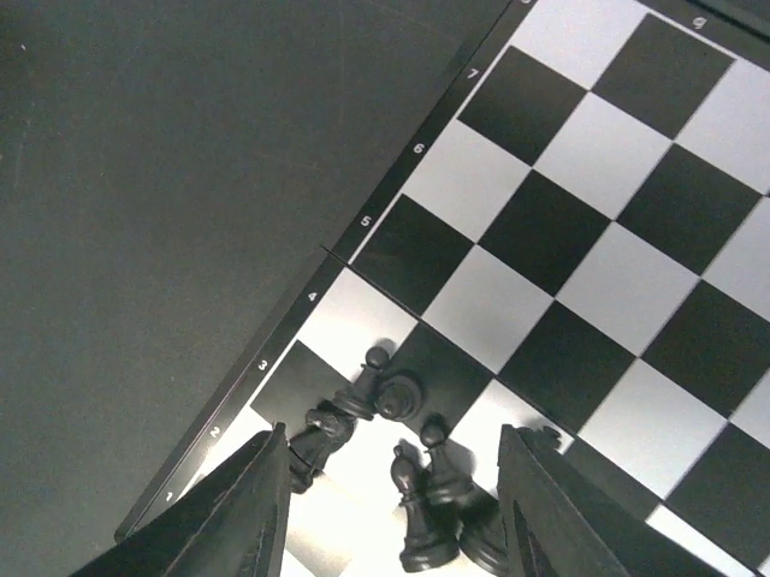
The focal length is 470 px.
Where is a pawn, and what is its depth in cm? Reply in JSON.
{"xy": [450, 483], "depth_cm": 14.5}
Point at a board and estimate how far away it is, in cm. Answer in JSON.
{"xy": [557, 257], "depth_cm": 15.5}
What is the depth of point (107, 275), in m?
0.21
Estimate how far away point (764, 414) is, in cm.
14.1
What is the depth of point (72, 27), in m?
0.22
